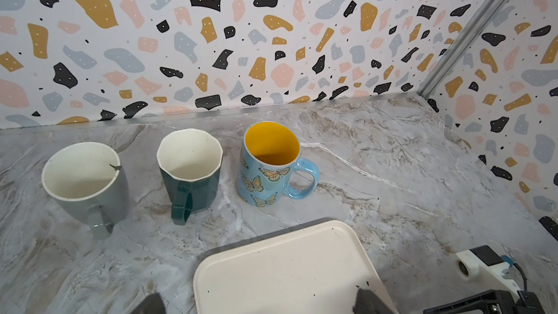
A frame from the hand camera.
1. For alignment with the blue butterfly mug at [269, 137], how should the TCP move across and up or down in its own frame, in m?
right by 0.018 meters, down by 0.053 meters
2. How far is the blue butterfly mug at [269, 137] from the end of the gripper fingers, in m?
0.318 meters
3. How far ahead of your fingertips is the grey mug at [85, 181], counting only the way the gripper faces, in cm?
23.2 centimeters
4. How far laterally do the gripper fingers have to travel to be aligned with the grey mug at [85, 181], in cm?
left by 23.3 centimeters
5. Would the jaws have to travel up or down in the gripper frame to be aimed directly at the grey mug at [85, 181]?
down
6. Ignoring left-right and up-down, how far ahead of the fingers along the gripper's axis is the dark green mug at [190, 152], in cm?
28.4 centimeters
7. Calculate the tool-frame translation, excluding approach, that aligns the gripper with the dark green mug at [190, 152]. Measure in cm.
left by 10.2 centimeters, down by 6.3 centimeters
